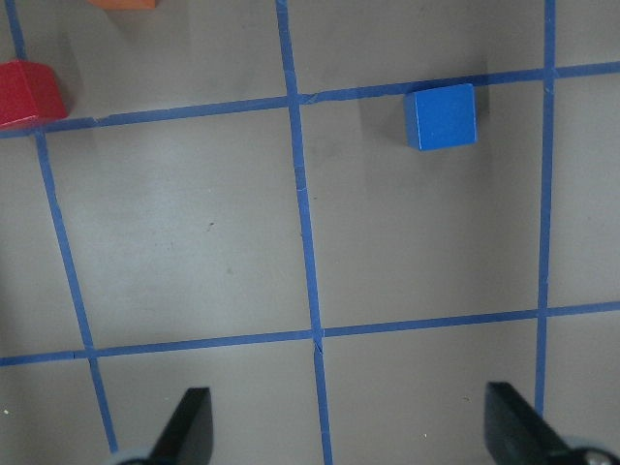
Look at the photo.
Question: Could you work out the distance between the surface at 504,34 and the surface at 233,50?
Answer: around 24.6cm

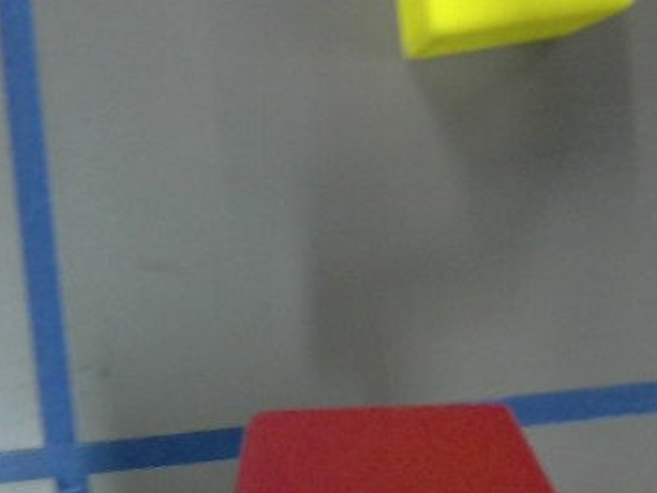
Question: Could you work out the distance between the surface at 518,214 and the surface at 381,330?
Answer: around 5.4cm

